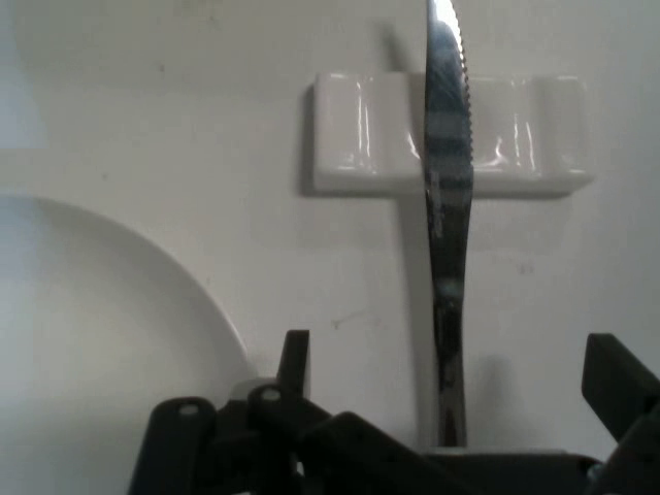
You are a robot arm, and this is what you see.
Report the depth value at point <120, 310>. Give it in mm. 222 mm.
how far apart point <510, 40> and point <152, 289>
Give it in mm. 171 mm.
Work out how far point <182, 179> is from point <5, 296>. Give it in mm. 74 mm.
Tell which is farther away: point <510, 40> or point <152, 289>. Point <510, 40>.
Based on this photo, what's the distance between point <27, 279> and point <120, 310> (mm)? 34 mm.
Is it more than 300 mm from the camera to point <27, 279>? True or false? False.
